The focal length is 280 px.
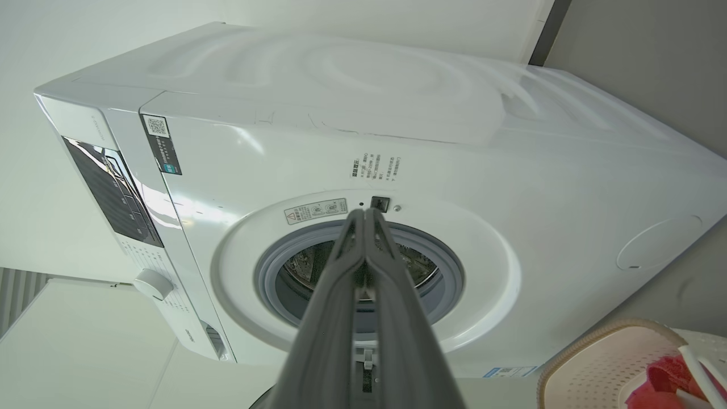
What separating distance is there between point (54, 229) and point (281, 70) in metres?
1.327

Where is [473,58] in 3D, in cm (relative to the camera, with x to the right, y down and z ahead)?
(27.8, -35.4, 68.7)

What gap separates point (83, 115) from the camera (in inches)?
10.25

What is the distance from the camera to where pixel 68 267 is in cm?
119.8

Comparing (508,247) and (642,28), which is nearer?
(508,247)

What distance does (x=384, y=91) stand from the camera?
1.217ft

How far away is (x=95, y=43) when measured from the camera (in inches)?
26.96

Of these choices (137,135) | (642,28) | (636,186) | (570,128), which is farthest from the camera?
(642,28)

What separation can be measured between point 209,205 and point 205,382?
1.001 m

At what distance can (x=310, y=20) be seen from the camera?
695mm

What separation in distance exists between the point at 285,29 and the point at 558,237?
0.737 m

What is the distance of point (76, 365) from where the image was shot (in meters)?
0.982

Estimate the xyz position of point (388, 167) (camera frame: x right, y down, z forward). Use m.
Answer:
(0.028, -0.035, 0.288)

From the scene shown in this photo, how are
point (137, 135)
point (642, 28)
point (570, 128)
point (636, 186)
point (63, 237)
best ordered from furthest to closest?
point (63, 237)
point (642, 28)
point (570, 128)
point (636, 186)
point (137, 135)

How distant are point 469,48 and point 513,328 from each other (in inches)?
27.24

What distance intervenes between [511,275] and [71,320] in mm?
1647

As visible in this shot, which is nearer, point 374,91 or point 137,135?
point 137,135

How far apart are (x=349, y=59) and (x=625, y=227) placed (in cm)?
48.2

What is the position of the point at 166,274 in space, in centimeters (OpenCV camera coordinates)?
(-30.1, 11.3, 42.5)

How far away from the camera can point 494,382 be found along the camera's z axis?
2.721ft

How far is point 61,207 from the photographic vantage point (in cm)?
98.7

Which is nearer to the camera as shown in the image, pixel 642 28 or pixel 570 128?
pixel 570 128

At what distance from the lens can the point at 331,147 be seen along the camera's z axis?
0.898 feet
